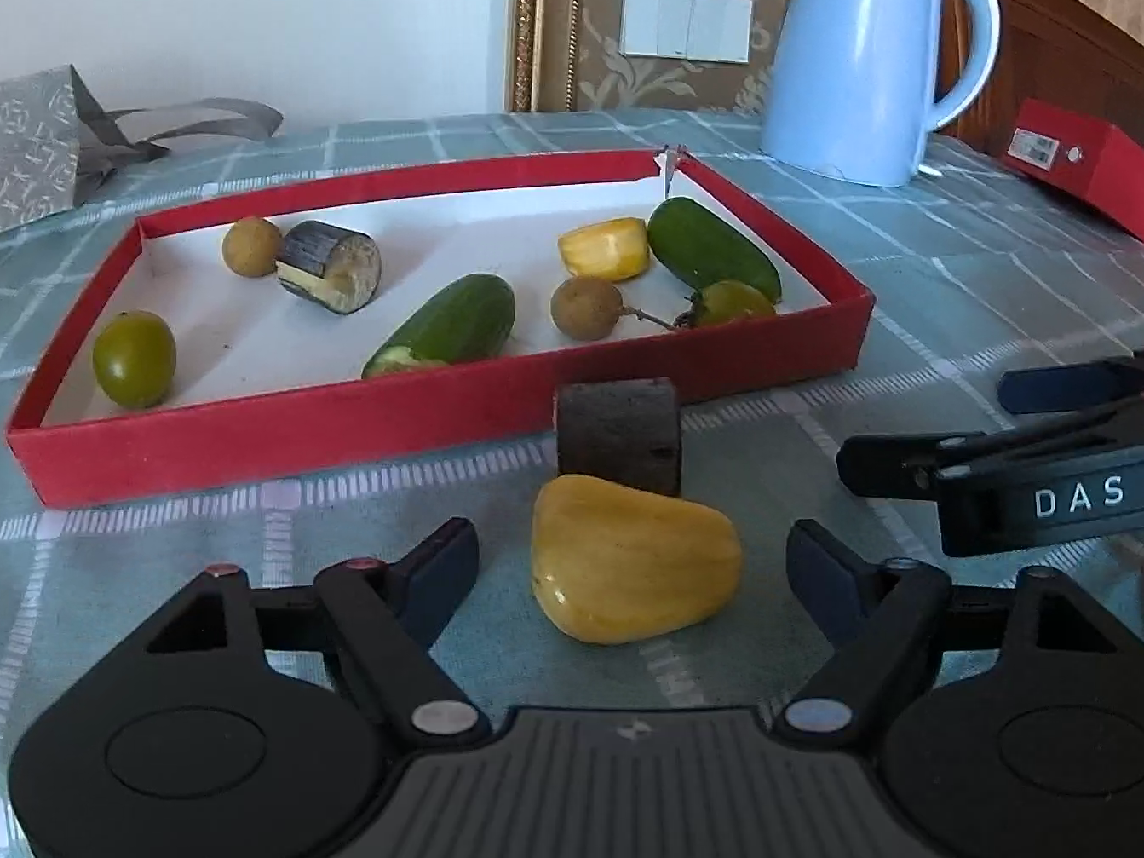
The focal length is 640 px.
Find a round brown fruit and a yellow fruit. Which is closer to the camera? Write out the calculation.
Round brown fruit: at (254, 242), depth: about 25.7 cm
Yellow fruit: at (623, 561), depth: about 14.1 cm
Compare the depths: 14.1 < 25.7
Answer: yellow fruit
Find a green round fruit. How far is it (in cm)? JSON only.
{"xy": [135, 350], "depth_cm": 17.1}
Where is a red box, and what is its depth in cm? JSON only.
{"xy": [1077, 153], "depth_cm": 55.6}
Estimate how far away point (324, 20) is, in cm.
59.4
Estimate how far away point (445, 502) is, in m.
0.177
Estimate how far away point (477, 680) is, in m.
0.132
